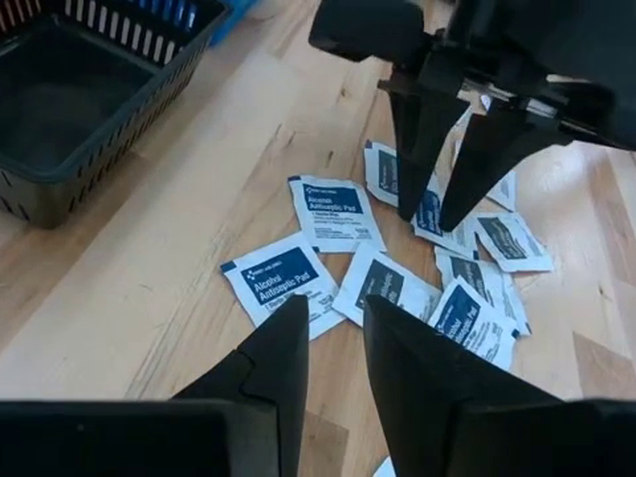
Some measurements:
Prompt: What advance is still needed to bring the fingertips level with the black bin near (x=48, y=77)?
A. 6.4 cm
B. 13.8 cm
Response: B

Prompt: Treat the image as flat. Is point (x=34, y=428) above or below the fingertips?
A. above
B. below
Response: B

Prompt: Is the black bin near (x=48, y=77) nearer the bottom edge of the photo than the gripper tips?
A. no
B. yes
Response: A

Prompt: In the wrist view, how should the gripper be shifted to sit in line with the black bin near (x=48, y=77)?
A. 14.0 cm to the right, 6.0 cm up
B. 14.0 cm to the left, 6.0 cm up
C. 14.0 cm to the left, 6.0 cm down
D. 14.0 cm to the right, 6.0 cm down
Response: B

